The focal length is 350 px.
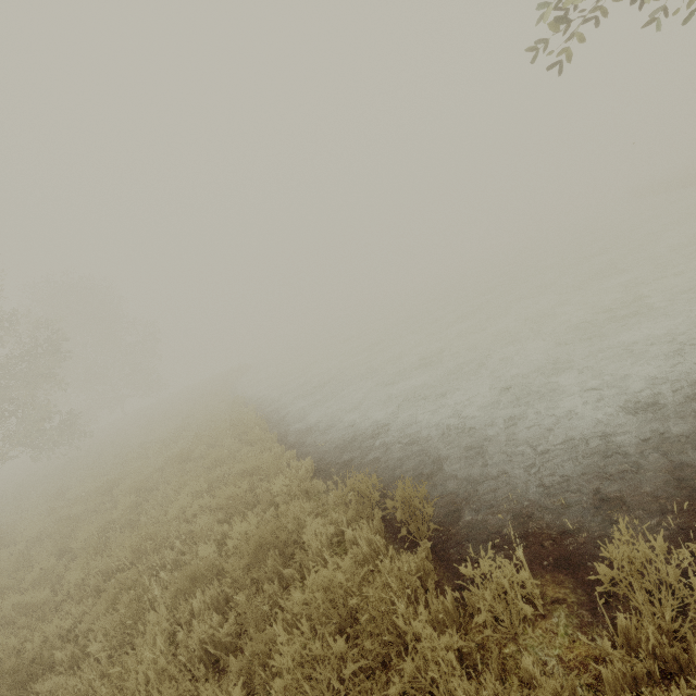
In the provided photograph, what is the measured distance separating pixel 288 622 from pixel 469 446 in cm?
349

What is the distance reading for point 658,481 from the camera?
3.49m

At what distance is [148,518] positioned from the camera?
7398mm

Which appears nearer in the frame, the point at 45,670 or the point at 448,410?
the point at 45,670

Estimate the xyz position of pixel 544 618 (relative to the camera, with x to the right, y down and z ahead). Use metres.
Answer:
(1.53, 2.11, 2.72)

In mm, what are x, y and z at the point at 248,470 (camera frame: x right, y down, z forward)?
(-2119, 2605, 7410)

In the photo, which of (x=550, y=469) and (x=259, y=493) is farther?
(x=259, y=493)

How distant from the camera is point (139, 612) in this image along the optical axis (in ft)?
14.5

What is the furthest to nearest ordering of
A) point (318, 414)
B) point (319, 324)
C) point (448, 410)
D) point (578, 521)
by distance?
point (319, 324) → point (318, 414) → point (448, 410) → point (578, 521)

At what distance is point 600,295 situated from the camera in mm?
11219

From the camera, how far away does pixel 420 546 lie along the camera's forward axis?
155 inches

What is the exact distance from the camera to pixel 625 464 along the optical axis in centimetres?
388

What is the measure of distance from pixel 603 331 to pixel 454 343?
5.15 metres

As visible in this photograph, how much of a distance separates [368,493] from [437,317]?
17426 millimetres

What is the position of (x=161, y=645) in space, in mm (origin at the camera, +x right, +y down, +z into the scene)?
(-1715, 2734, 3199)

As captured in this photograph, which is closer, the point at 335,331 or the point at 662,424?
the point at 662,424

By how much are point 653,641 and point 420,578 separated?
1761 millimetres

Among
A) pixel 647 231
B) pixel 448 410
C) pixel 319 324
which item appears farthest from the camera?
pixel 319 324

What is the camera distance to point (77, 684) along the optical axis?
3.57m

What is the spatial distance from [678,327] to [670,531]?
18.0 feet

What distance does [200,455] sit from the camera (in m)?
10.5
